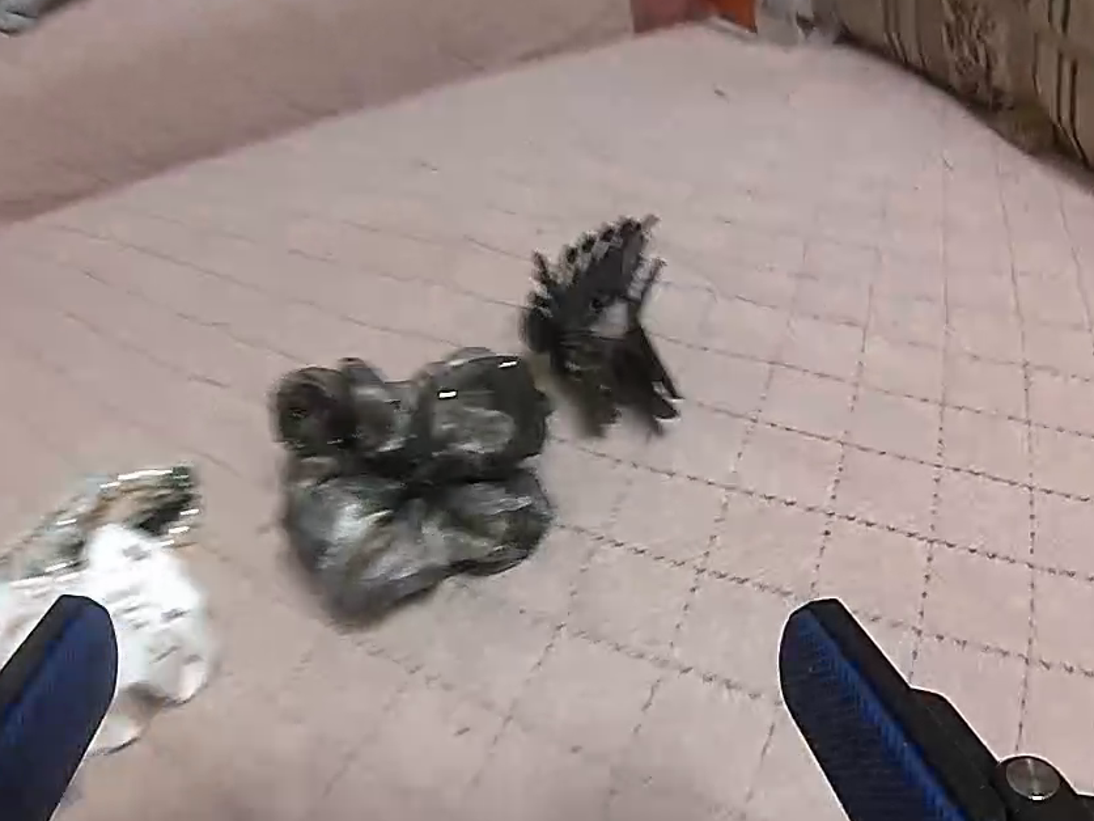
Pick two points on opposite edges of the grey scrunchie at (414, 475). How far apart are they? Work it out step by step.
Actual span ≈ 7.8 cm
Edge pixels: (284, 497), (534, 475)
Apparent span = √((534 − 284)² + (497 − 475)²) = 251 px
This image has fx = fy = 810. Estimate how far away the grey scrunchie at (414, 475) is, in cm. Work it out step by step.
Distance = focal length × actual span ÷ apparent span = 810 × 7.8 ÷ 251 = 25.2 cm
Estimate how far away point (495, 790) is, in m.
0.192
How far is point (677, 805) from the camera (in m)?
0.177
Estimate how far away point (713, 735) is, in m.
0.189
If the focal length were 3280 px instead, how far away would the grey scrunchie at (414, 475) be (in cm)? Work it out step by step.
Distance = focal length × actual span ÷ apparent span = 3280 × 7.8 ÷ 251 = 101.9 cm
